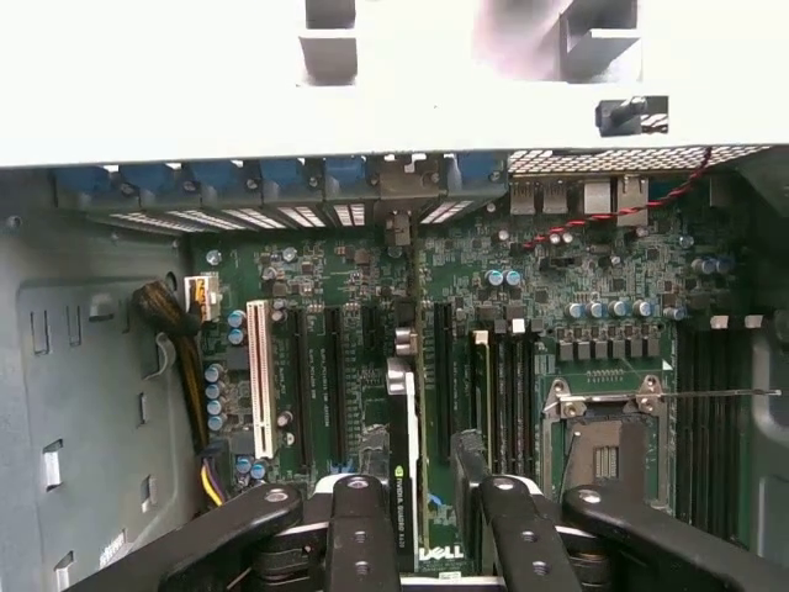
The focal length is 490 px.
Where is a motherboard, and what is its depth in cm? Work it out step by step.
Pixel: (511, 323)
Opposite edges: (208, 425), (696, 341)
Apparent span = √((696 − 208)² + (425 − 341)²) = 495 px
Real span ≈ 28.5 cm
Depth = focal length × real span / apparent span = 490 × 28.5 / 495 = 28.2 cm
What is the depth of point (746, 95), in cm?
12.5
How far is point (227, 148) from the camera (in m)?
0.121
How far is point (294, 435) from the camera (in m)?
0.276
